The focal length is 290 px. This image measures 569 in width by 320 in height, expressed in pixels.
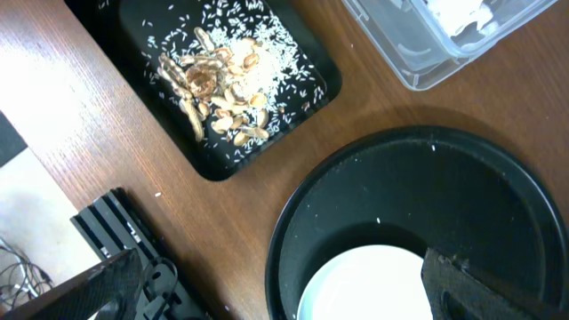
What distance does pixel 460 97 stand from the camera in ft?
1.157

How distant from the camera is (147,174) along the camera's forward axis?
1.154 feet

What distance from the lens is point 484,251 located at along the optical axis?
360 millimetres

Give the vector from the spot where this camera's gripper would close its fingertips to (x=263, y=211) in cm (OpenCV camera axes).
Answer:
(-2.6, 2.8, 26.1)

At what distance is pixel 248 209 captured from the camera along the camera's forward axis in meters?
0.356

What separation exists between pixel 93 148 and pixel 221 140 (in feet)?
0.517

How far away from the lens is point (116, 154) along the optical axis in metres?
0.350

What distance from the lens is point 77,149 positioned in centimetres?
34.9

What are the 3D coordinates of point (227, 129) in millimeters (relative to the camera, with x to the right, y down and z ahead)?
(-69, -38, 343)

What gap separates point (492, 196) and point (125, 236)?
450 mm

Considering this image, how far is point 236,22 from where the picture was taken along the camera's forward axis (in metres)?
0.340

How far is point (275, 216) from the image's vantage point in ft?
1.171

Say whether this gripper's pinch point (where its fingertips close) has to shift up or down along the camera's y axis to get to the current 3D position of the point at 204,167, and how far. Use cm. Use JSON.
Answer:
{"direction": "up", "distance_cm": 2.6}

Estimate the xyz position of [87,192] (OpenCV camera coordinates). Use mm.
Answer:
(-244, 39, 352)

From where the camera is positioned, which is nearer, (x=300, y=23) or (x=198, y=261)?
(x=300, y=23)

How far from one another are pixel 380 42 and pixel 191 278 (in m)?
0.371

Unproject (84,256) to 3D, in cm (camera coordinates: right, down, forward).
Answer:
(-84.3, 39.9, 119.5)

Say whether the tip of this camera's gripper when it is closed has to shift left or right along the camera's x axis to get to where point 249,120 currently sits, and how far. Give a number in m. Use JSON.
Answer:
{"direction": "left", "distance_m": 0.042}

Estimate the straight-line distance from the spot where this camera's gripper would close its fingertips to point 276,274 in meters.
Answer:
0.279

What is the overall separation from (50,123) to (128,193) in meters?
0.126

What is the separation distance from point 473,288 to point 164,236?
35.2cm

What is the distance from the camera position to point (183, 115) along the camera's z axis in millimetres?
343

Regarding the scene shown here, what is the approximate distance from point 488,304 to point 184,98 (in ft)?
1.107
